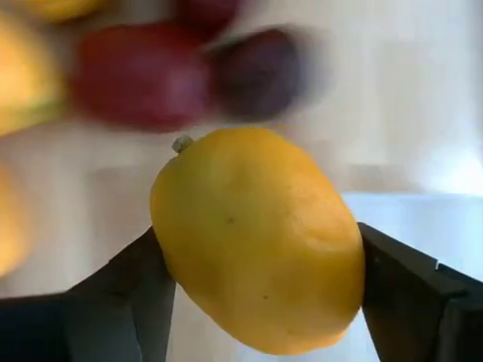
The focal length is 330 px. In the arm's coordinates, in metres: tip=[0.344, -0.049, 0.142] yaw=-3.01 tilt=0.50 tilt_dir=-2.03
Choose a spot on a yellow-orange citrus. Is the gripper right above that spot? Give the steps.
Yellow-orange citrus: pixel (258, 236)
Going straight down, the gripper lands at: (274, 237)
Gap right in the picture: about -0.017 m
Gap up in the picture: about 0.004 m
Picture right, in the arm's axes = (cos(yaw), sin(yaw)) = (cos(-3.01), sin(-3.01)) = (-0.991, -0.131)
Picture up, in the arm's axes = (-sin(yaw), cos(yaw)) = (0.131, -0.991)
Move = gap right * picture right + gap up * picture up = -0.017 * (-0.991, -0.131) + 0.004 * (0.131, -0.991) = (0.017, -0.002) m
Target = tip + move = (0.344, -0.049) + (0.017, -0.002) = (0.361, -0.051) m
Distance to move = sqrt(0.017^2 + (-0.002)^2) = 0.017 m
Lined up (within 0.02 m)? 0.017 < 0.02, so yes
